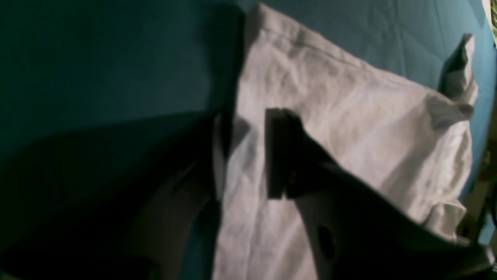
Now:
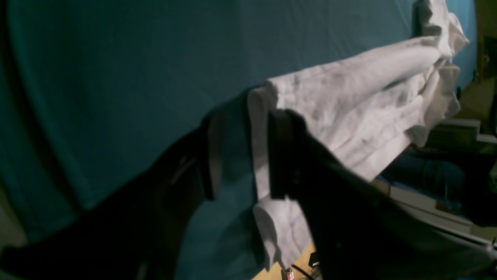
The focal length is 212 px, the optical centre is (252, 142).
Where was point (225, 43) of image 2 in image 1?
[194, 235]
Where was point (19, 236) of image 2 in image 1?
out of view
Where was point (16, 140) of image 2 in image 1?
out of view
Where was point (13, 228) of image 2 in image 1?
out of view
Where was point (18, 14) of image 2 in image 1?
out of view
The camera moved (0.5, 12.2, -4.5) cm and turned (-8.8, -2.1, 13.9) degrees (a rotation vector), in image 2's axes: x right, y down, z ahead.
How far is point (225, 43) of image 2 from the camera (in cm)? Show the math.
Match in image 1: (194, 235)
Lens distortion: small
Corrected for the turn = (194, 235) rotated by (8.8, 2.1, -13.9) degrees = (224, 207)
Shift in y = 207 - 43 = 164 px
Pixels from centre = 207 - 142 = 65 px
Depth = (focal length * move down - pixels from centre * move ahead) / shift = (212 * 12.2 - 65 * (-4.5)) / 164 = (2586.4 - (-292.5)) / 164 = 2878.9 / 164 = 17.6 cm
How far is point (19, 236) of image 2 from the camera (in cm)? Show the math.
Match in image 1: out of view, so can't triangulate
Depth by eye: about 11.9 cm
